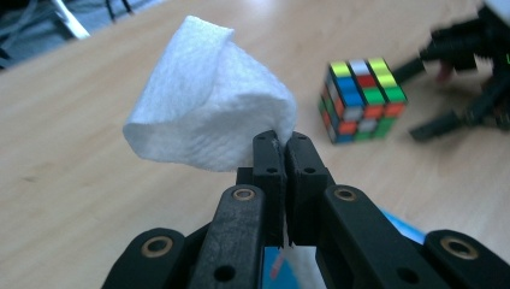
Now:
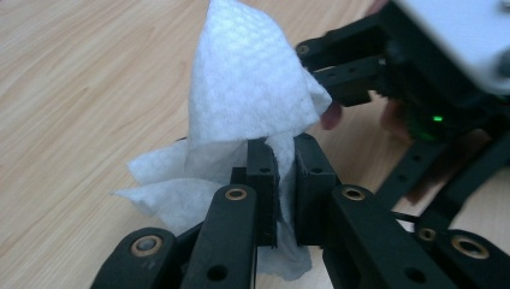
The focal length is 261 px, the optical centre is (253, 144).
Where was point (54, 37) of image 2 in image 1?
[212, 17]
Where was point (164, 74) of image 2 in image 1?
[284, 49]
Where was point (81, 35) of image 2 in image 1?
[229, 18]
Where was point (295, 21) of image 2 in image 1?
[390, 29]
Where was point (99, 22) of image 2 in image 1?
[242, 11]
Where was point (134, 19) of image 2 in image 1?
[266, 13]
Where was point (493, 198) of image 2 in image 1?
out of view
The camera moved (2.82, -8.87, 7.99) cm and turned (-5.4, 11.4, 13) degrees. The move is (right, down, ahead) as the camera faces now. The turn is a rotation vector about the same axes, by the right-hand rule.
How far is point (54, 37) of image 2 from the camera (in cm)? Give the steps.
Same point in image 1: (212, 17)
Lens distortion: small
Corrected for the turn = (212, 17) rotated by (5.4, -11.4, -13) degrees = (118, -4)
Shift in x = 118 − 54 = 64 px
Pixels from centre = 118 − 253 = -135 px
Depth = (focal length × move right − pixels from centre × move ahead) ÷ shift = (261 × 2.82 − (-135) × 7.99) ÷ 64 = (736.02 − (-1078.65)) ÷ 64 = 1814.67 ÷ 64 = 28.4 cm
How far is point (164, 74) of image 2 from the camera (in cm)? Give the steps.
Same point in image 1: (284, 49)
Lens distortion: small
Corrected for the turn = (284, 49) rotated by (5.4, -11.4, -13) degrees = (206, 21)
Shift in y = 21 − 74 = -53 px
Pixels from centre = 21 − 144 = -123 px
Depth = (focal length × move down − pixels from centre × move ahead) ÷ shift = (261 × (-8.87) − (-123) × 7.99) ÷ (-53) = (-2315.07 − (-982.77)) ÷ (-53) = -1332.3 ÷ (-53) = 25.1 cm
